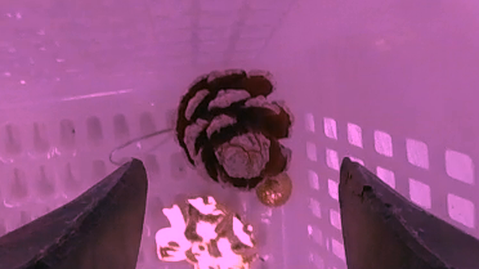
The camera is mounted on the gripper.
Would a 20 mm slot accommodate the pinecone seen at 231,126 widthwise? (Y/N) N
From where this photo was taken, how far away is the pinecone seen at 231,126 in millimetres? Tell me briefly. About 153 mm.
